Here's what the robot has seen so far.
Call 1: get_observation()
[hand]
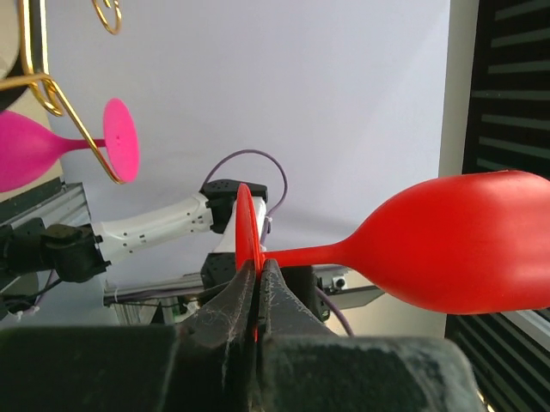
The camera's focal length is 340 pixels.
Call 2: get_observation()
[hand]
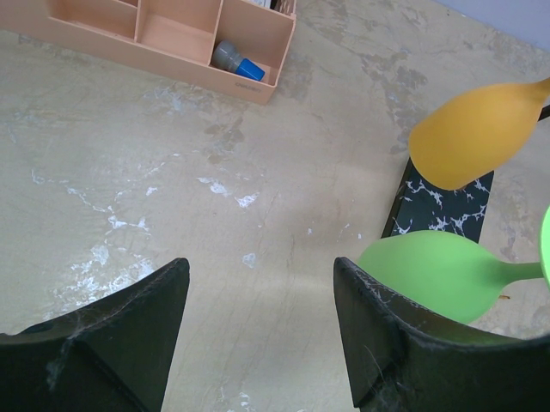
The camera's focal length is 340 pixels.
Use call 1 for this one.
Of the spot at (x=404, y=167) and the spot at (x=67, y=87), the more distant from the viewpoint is the spot at (x=404, y=167).
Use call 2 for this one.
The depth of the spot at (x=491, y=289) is 20.7 cm.
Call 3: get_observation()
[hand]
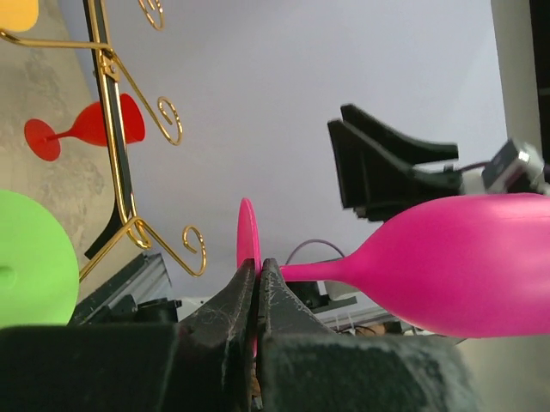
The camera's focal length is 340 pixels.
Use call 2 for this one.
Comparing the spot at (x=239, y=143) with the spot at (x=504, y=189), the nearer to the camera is the spot at (x=239, y=143).
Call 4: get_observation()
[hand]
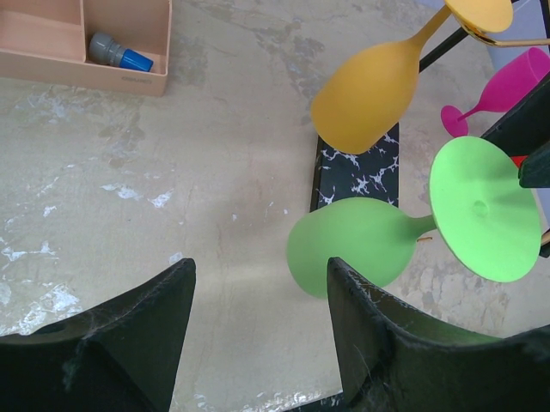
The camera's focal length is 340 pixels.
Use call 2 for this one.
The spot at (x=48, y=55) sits 36.5 cm from the camera.
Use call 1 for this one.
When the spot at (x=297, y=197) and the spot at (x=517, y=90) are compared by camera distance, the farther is the spot at (x=517, y=90).
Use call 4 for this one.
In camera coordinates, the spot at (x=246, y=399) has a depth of 35.8 cm.
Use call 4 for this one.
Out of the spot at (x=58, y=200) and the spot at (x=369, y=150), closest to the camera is the spot at (x=58, y=200).
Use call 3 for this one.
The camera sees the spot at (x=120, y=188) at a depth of 25.6 cm.
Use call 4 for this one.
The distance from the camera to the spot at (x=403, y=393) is 6.5 cm.
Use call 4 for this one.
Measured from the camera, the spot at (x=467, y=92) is 71.8 cm away.
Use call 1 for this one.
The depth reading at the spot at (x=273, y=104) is 78.5 cm.
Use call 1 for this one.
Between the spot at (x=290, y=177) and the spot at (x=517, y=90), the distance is 174.4 cm.
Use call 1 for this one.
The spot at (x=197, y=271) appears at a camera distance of 90.4 cm.
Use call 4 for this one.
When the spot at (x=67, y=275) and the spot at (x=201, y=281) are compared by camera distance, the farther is the spot at (x=201, y=281).
